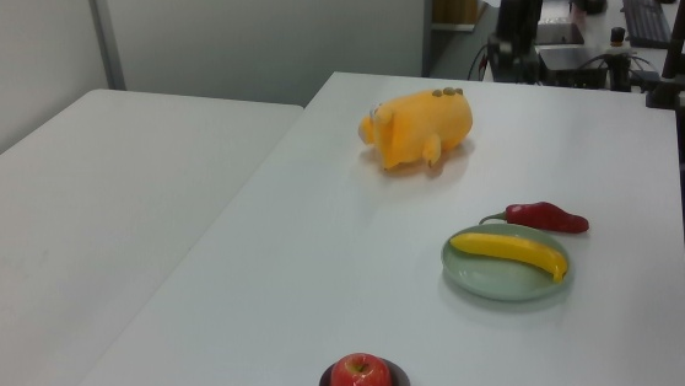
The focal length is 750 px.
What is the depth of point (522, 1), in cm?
106.1
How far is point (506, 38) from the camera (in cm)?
108.9
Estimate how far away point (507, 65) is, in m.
1.091
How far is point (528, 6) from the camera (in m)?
1.089
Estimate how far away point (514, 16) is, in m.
1.043
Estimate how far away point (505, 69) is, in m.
1.095
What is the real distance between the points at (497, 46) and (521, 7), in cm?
6.2
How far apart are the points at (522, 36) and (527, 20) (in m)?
0.025
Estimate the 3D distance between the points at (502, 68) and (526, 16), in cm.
7.8
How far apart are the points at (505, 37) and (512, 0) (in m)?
0.050
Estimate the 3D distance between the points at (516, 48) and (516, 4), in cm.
6.1
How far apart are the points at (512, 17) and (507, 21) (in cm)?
0.8
